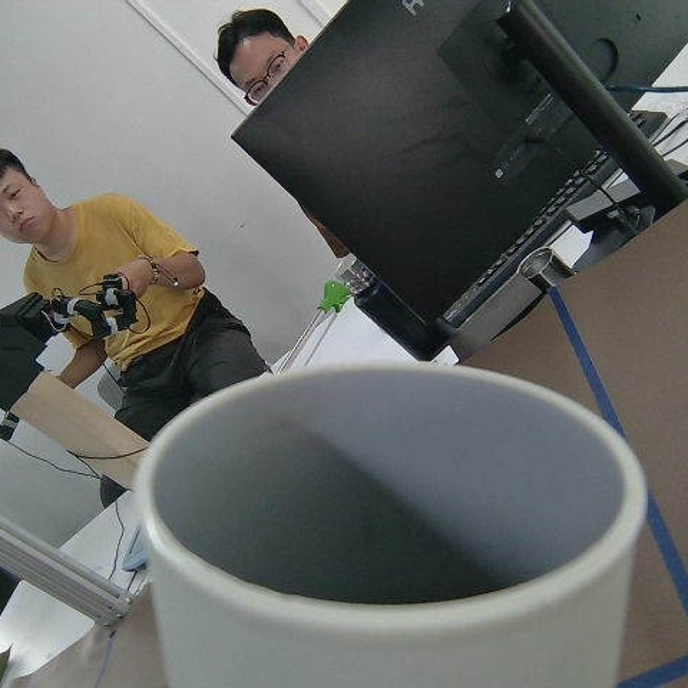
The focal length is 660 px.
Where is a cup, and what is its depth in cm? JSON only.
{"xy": [393, 523], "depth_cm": 15.5}
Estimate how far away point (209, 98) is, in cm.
249.7
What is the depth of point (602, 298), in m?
0.63
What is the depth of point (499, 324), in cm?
81.1
